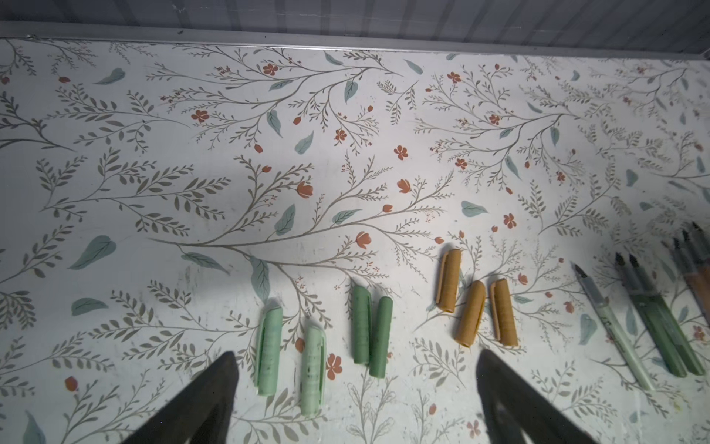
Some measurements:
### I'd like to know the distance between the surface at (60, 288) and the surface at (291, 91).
10 inches

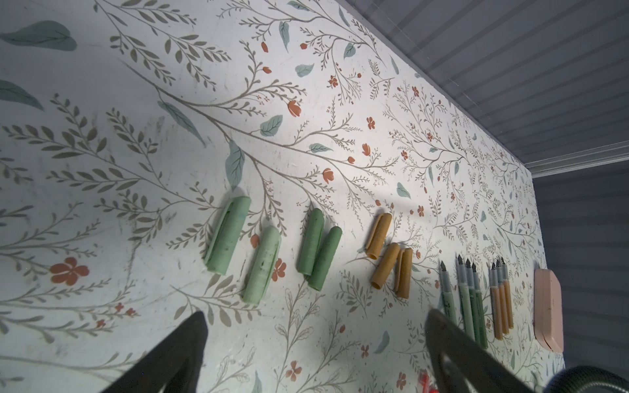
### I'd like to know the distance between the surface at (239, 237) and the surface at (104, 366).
4 inches

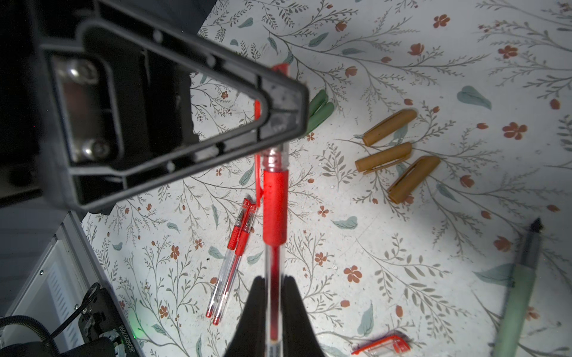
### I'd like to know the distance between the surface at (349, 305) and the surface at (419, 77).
10 inches

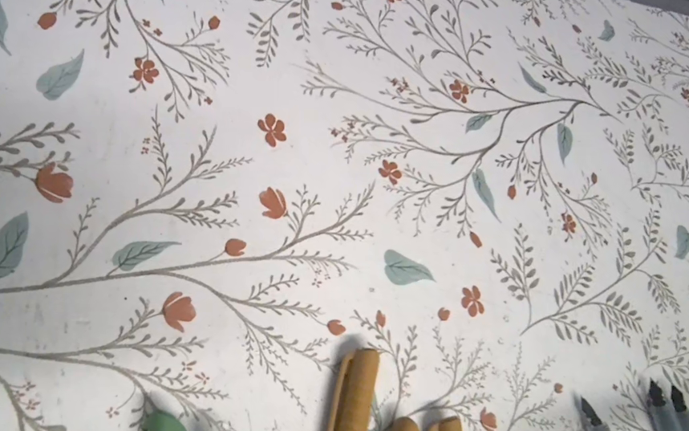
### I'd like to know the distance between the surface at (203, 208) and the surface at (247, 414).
4 inches

